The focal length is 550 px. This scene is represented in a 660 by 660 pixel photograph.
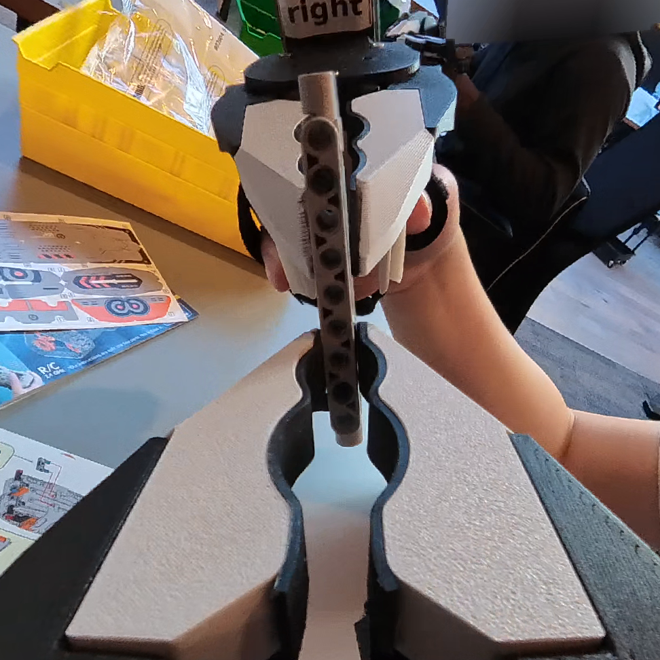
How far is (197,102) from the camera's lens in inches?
22.93

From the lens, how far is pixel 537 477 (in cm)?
8.4

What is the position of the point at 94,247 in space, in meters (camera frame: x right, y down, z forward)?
(-0.198, -0.066, 0.480)

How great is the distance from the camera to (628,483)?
15.52 inches

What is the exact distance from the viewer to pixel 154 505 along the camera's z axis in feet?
0.27

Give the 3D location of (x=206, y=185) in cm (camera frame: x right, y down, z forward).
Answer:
(-11.4, -13.0, 53.1)

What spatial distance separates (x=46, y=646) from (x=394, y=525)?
0.150 ft

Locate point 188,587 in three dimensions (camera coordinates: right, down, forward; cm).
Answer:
(-1.8, 3.3, 6.8)

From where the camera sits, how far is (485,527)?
0.07 m

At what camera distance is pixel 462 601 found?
6.5 centimetres

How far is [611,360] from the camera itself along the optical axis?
2.76 m

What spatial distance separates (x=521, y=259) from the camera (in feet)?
4.12

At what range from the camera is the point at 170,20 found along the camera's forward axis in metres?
0.59
